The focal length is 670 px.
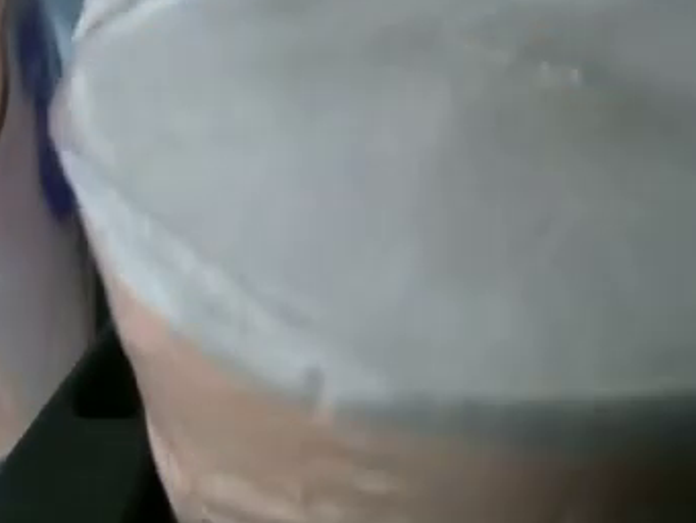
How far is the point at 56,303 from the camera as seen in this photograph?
0.673 ft

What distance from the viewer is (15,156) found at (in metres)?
0.172

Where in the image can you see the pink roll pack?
[529, 291]

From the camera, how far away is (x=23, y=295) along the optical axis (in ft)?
0.625

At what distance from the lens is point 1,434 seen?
0.675 ft

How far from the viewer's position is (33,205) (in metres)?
0.185

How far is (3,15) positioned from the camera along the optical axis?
0.155m

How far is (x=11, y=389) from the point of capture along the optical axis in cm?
20.2

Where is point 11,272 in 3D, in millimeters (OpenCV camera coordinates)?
(-92, 3, 184)

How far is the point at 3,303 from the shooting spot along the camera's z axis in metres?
0.185

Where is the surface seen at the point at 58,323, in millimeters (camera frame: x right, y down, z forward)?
(-90, 19, 209)

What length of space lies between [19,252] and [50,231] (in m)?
0.013
